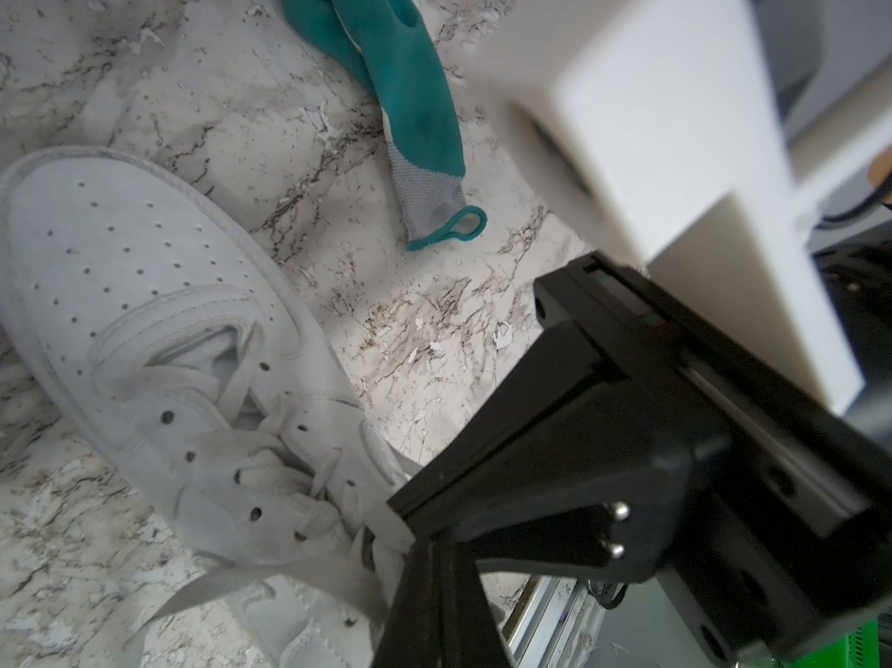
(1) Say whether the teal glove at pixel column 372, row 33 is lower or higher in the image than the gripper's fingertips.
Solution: higher
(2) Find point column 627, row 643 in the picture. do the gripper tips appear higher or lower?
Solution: higher
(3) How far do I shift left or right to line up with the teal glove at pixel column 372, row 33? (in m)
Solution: 0.036 to the left
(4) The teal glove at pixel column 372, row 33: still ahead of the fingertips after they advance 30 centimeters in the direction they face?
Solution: no
